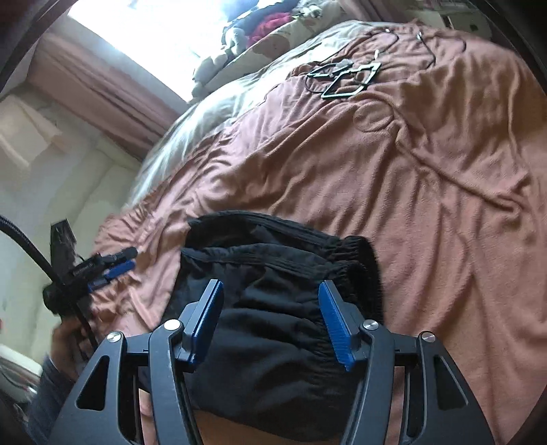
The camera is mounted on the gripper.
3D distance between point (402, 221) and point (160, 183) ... 0.98 metres
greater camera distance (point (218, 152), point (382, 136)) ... Point (218, 152)
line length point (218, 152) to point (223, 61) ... 0.98 metres
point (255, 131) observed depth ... 0.49 metres
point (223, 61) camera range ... 1.05 metres
